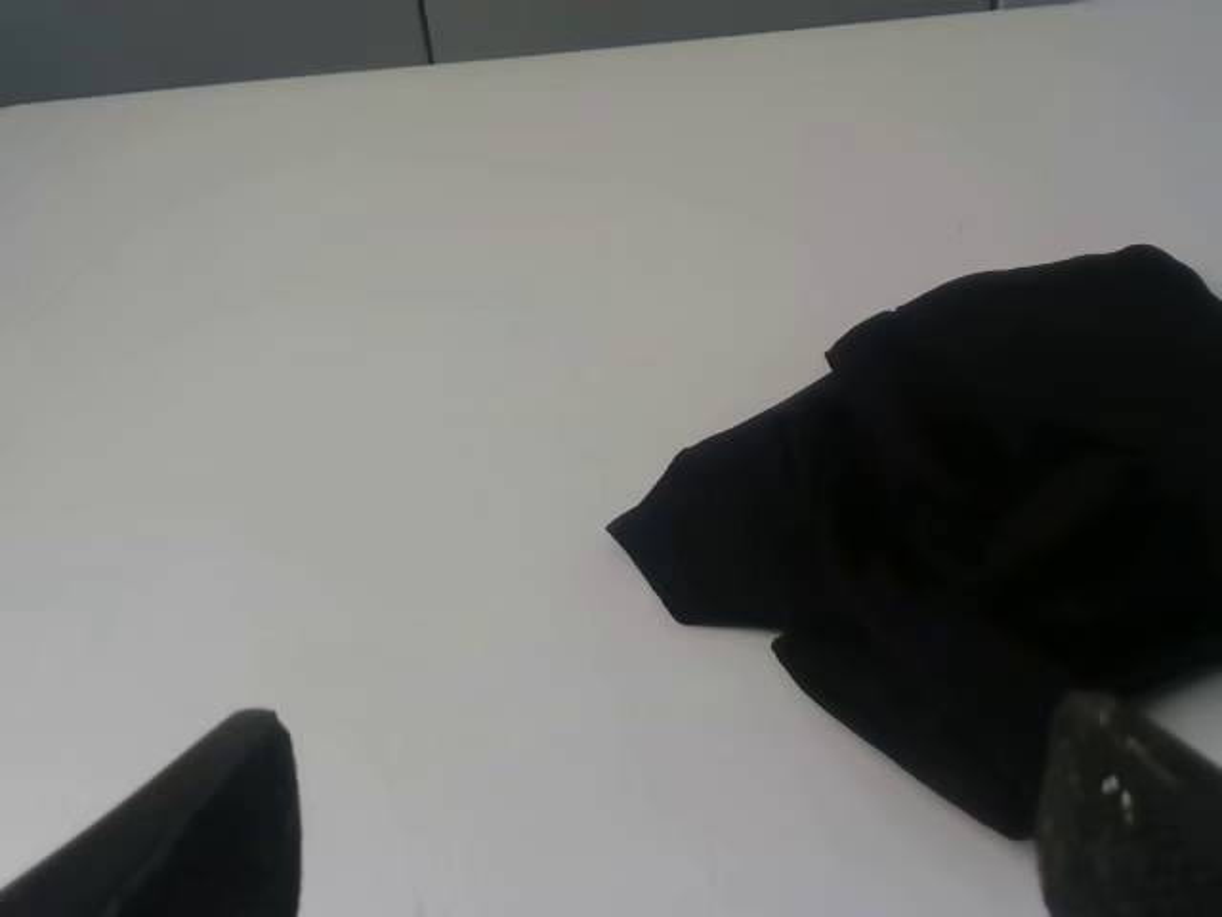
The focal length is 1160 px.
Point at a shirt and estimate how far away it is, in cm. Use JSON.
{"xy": [974, 554], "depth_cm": 39.0}
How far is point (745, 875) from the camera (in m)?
0.375
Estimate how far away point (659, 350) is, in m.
0.526
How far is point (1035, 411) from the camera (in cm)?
44.5
